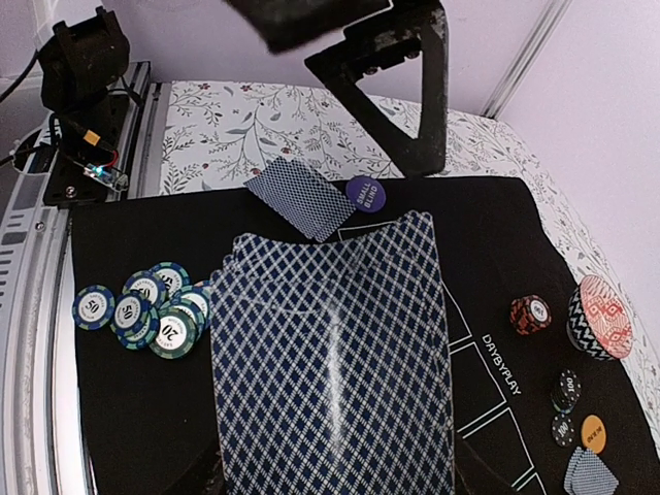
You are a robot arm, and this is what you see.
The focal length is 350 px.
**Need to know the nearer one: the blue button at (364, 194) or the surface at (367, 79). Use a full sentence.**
When the blue button at (364, 194) and the surface at (367, 79) are compared by distance to the camera, the closer is the blue button at (364, 194).

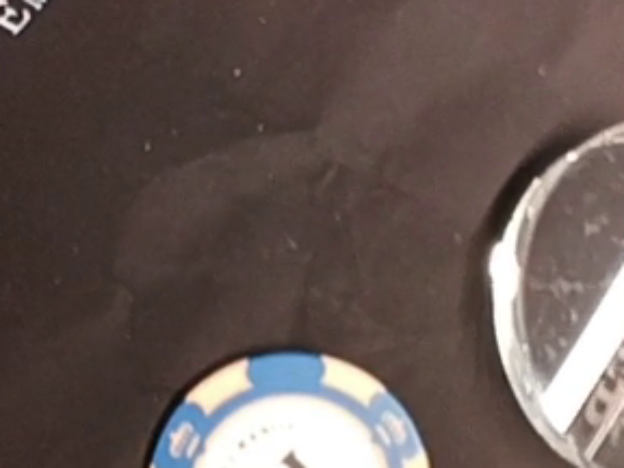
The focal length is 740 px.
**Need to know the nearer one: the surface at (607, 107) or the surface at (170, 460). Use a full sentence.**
When the surface at (607, 107) and the surface at (170, 460) are compared by distance to the camera, the closer is the surface at (170, 460).

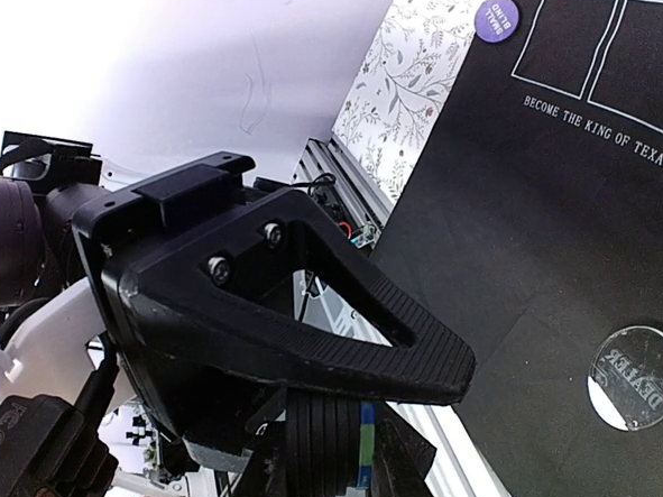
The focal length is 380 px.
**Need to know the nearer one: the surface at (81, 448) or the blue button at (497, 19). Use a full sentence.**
When the surface at (81, 448) and the blue button at (497, 19) are compared by distance to the camera, the closer is the surface at (81, 448).

